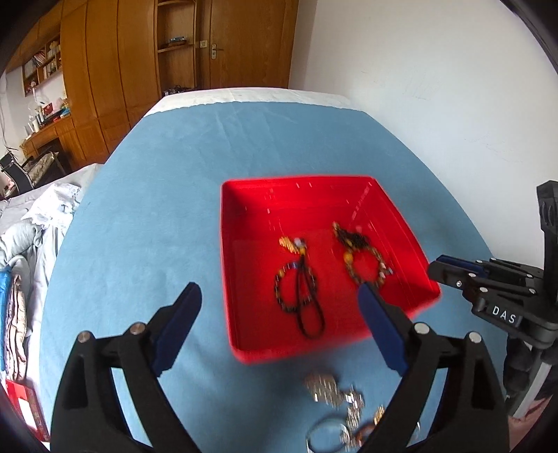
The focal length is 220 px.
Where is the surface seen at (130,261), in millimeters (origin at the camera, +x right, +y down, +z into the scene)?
(-223, 48, 261)

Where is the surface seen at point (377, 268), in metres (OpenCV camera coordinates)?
(0.146, 0.058, 0.294)

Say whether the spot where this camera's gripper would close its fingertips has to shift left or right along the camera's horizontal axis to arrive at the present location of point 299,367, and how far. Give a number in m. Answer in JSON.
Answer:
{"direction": "right", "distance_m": 0.022}

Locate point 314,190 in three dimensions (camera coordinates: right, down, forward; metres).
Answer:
(0.054, -0.064, 0.335)

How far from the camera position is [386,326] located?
3.04 inches

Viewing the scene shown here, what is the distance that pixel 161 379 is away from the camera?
0.170 metres

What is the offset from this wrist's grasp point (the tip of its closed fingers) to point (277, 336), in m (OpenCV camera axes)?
(-0.002, 0.087, 0.094)

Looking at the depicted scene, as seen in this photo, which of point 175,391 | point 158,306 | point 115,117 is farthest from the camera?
point 115,117

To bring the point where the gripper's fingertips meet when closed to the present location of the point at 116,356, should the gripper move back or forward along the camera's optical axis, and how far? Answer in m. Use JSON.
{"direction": "back", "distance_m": 0.077}

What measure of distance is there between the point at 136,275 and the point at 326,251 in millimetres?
280

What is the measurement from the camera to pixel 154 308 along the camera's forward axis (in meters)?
0.225

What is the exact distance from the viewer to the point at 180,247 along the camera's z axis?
0.946 ft

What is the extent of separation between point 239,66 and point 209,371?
2.620m

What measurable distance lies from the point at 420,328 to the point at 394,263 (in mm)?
260

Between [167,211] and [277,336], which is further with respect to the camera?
[167,211]

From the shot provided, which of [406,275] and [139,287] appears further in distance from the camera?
[406,275]

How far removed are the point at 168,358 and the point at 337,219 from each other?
0.326m

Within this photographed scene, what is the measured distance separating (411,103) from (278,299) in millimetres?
850

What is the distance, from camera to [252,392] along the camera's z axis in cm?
17.9

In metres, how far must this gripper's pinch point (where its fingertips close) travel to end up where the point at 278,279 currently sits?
0.142

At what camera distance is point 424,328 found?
0.065 meters

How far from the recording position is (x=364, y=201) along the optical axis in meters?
0.363

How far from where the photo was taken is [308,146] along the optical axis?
1.684 feet

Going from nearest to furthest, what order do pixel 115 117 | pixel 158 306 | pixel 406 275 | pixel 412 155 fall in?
pixel 158 306, pixel 406 275, pixel 412 155, pixel 115 117

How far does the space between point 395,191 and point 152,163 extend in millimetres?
565

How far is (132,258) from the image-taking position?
0.265 meters

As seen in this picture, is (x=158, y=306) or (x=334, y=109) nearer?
(x=158, y=306)
